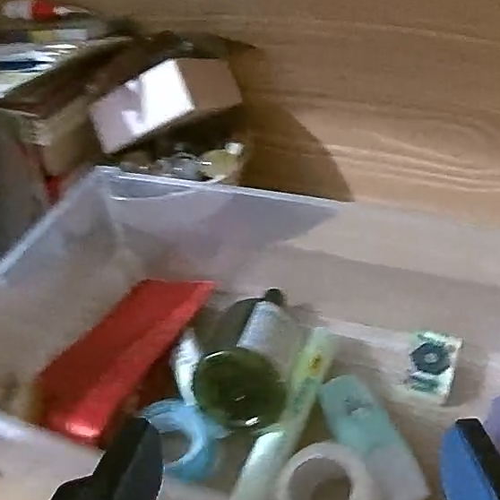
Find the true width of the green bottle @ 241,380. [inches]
~1.4 inches
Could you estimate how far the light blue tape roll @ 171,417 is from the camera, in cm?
~23.7 centimeters
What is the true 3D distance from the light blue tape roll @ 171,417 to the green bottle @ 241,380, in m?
~0.043 meters
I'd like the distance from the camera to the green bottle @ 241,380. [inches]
~8.6 inches
